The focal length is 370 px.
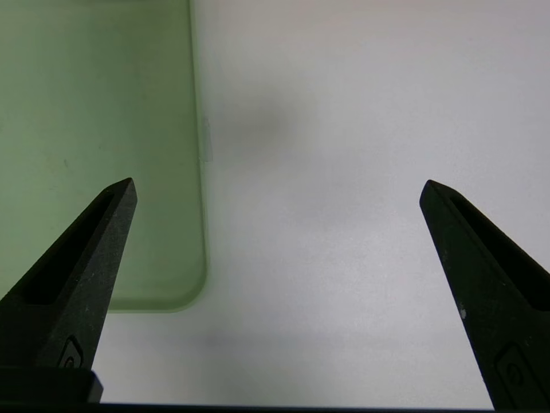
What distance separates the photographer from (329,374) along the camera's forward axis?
290 millimetres

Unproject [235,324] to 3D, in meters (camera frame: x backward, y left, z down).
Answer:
(-0.286, 0.031, 0.092)

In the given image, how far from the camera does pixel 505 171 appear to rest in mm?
274

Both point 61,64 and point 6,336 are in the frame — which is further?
point 61,64

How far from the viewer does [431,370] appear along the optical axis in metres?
0.289

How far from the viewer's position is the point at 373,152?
27.3cm

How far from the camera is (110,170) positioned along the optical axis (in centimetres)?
27.1

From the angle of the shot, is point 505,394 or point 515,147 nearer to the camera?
point 505,394

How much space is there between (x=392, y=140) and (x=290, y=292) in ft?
0.437

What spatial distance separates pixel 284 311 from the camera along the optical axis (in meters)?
0.285

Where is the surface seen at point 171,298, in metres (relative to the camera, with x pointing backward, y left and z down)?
(-0.283, 0.081, 0.072)

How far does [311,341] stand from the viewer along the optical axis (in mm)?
287

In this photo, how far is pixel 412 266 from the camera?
281 mm

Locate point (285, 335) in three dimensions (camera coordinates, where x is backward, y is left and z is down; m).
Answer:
(-0.287, -0.008, 0.100)

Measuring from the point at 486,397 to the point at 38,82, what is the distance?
413 mm

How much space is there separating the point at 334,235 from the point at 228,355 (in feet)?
0.412

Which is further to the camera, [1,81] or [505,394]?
[1,81]

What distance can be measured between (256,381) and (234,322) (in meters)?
0.051

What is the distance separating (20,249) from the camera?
27.8 centimetres

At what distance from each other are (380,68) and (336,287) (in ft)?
0.525

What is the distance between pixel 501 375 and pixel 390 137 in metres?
0.210
